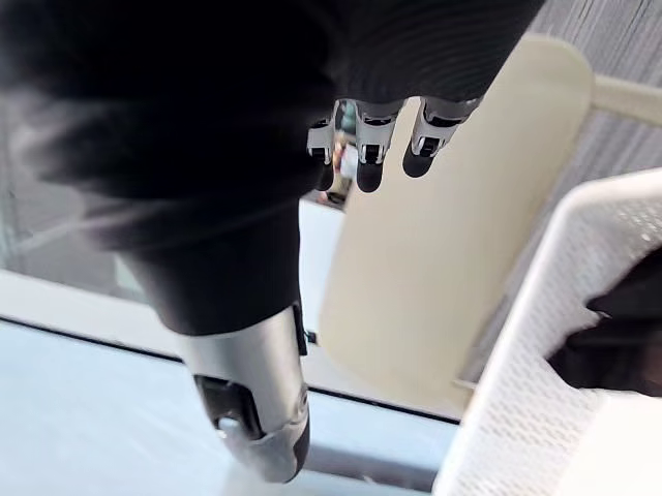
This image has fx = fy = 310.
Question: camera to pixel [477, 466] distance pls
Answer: 31.6 centimetres

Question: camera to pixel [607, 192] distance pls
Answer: 25.9 centimetres

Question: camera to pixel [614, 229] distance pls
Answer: 27.3 centimetres

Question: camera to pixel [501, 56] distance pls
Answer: 6.9 centimetres

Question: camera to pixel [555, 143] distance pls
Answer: 27.5 centimetres

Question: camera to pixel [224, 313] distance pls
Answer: 6.0 centimetres

